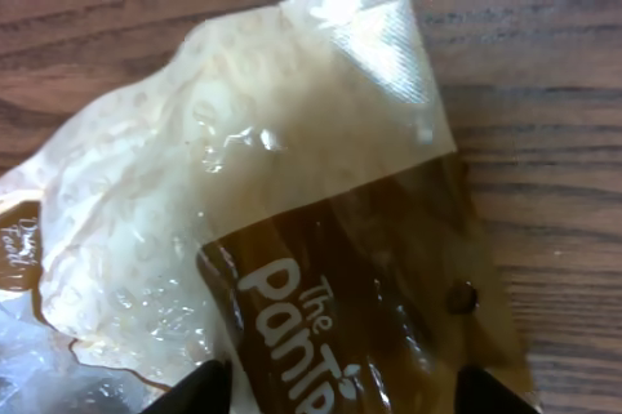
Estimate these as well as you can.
How distant is the snack bag at (260, 239) from the gripper fingertips?
1) 74 mm
2) 10 mm
3) 38 mm
4) 20 mm
Answer:
3)
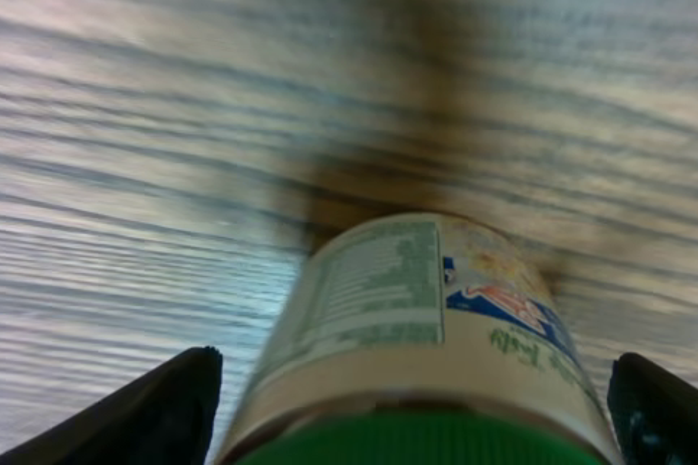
How distant is the container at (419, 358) from the gripper fingertips?
1) 59 mm
2) 29 mm
Answer:
2)
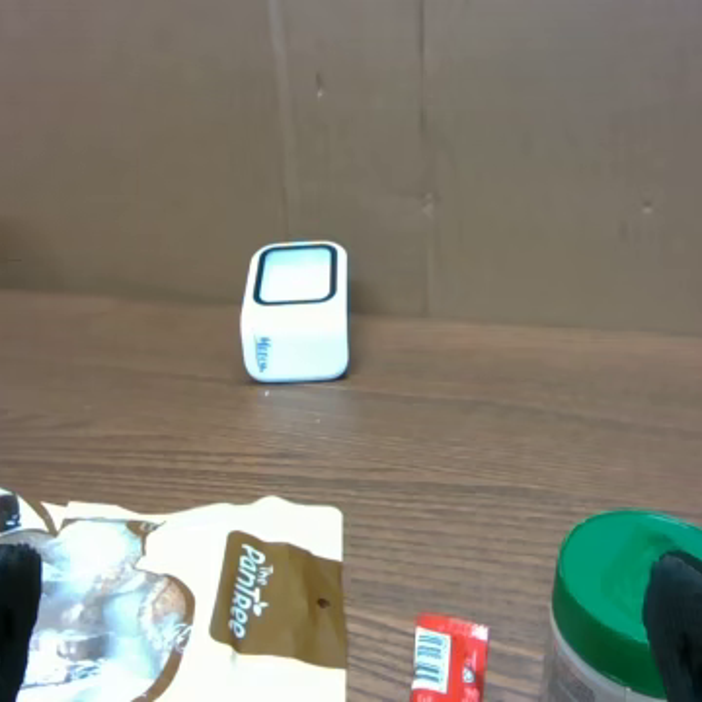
How distant is the red stick packet from the gripper fingertips?
1) 226 mm
2) 410 mm
Answer:
1)
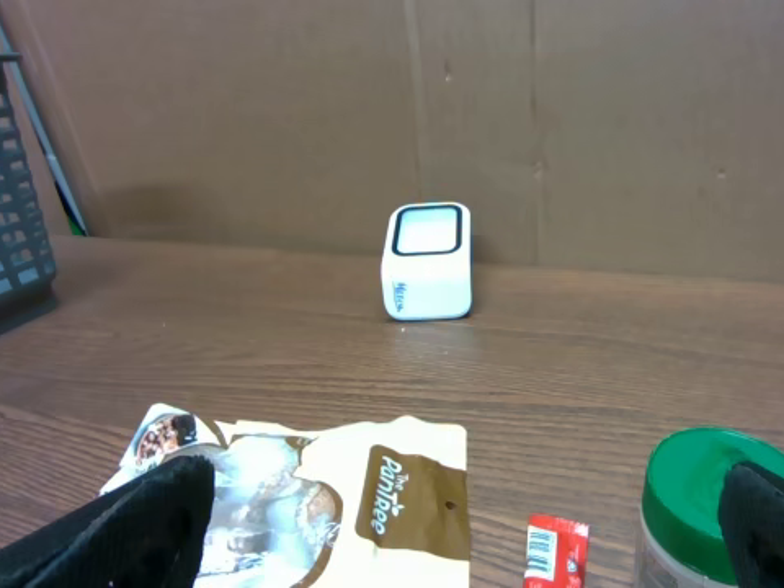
How distant is the white barcode sticker from the gripper fingertips?
1) 223 mm
2) 138 mm
3) 359 mm
Answer:
1)
